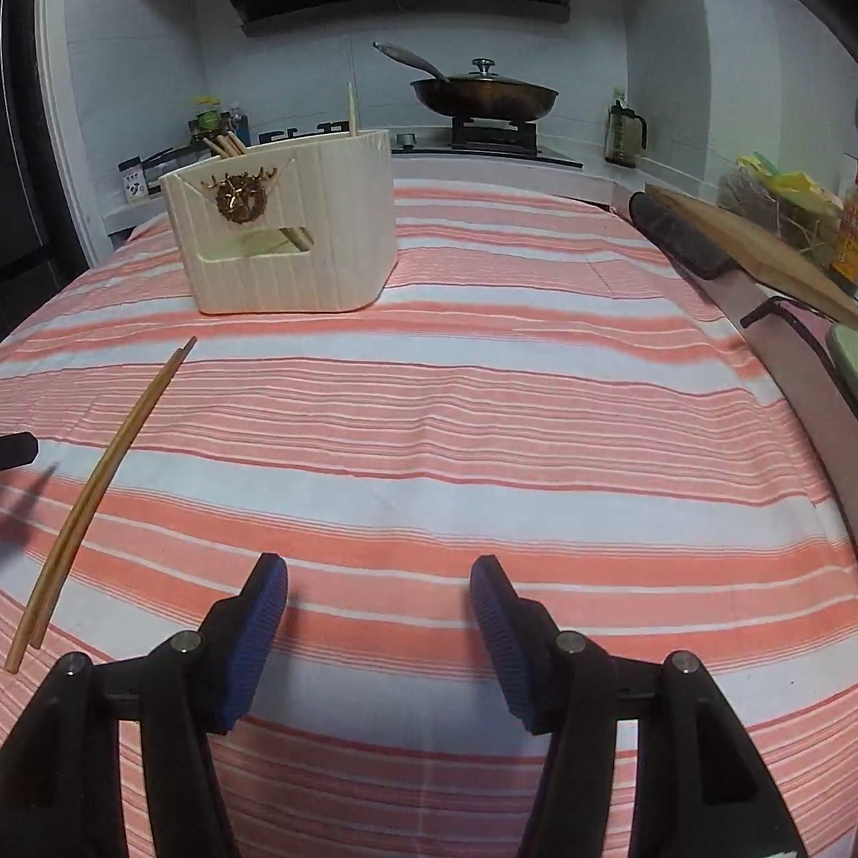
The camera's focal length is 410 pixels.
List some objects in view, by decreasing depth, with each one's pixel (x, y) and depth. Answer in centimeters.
1. gas stove: [515, 140]; 63.4 cm
2. white basket: [324, 239]; 23.7 cm

